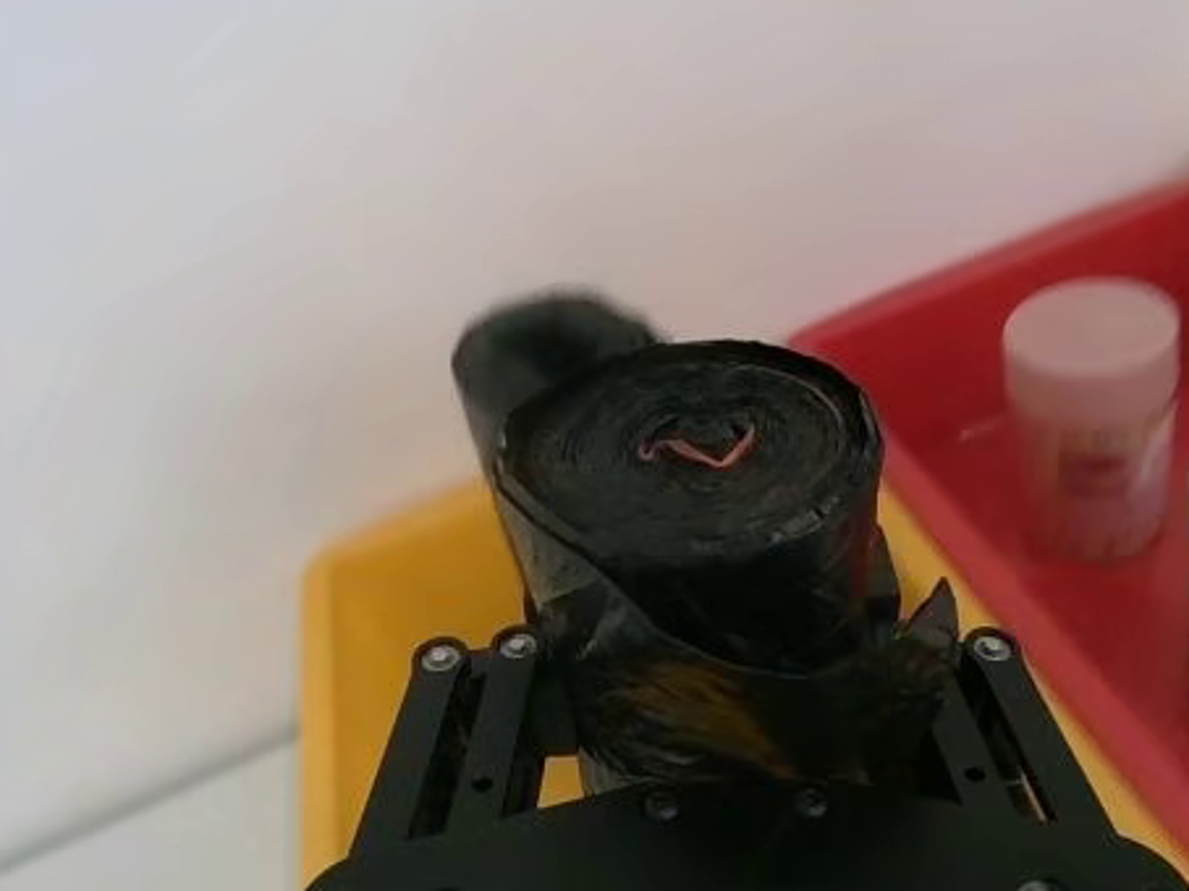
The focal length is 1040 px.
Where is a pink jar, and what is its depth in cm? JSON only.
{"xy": [1090, 347], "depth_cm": 31.1}
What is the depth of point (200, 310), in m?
0.317
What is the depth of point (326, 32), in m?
0.290
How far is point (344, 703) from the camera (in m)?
0.314
